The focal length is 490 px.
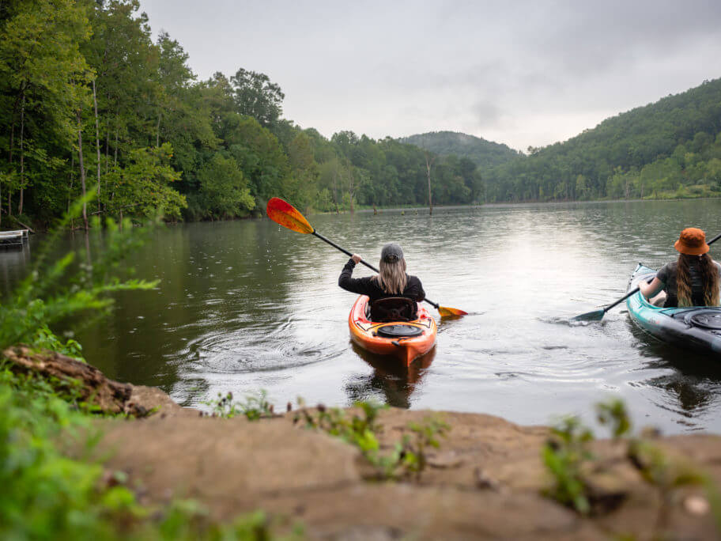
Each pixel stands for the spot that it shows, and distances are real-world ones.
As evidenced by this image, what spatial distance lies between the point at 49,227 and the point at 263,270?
2194cm

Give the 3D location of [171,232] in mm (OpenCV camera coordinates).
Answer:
(-12529, -2497, 32637)

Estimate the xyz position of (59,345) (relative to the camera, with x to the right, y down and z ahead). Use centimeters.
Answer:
(-289, 72, 473)

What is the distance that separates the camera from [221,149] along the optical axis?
167 ft

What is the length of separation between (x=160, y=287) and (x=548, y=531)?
37.2 ft

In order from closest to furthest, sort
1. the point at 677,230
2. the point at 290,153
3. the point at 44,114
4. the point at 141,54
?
the point at 677,230 < the point at 44,114 < the point at 141,54 < the point at 290,153

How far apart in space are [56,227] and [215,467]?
5.64 ft

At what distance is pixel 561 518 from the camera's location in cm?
148

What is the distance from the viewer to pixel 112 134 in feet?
111

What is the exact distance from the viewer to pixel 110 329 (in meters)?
7.87

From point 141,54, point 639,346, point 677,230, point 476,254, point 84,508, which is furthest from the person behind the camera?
point 141,54

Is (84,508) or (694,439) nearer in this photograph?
(84,508)

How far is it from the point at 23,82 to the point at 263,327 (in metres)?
24.0

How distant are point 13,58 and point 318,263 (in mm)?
18734

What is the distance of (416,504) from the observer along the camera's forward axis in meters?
1.59

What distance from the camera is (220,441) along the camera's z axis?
216 centimetres

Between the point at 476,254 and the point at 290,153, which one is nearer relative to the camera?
the point at 476,254

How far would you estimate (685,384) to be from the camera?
513 centimetres

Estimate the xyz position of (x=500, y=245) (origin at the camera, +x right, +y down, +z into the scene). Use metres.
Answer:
(5.55, -0.99, 19.33)

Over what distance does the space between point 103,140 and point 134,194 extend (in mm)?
7796

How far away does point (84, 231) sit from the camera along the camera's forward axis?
32.0 m

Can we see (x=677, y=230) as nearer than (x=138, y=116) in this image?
Yes

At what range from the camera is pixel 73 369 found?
12.0 ft
